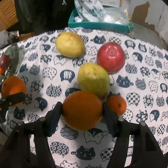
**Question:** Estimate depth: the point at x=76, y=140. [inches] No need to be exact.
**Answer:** roughly 5 inches

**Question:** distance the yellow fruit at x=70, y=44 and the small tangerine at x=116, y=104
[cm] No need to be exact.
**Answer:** roughly 16 centimetres

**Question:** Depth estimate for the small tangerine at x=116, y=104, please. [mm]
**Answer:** roughly 133 millimetres

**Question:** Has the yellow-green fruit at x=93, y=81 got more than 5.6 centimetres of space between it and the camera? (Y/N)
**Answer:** Y

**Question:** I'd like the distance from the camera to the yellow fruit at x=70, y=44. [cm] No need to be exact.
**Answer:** roughly 17 centimetres

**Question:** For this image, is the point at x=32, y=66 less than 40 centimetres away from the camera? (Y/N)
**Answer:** Y

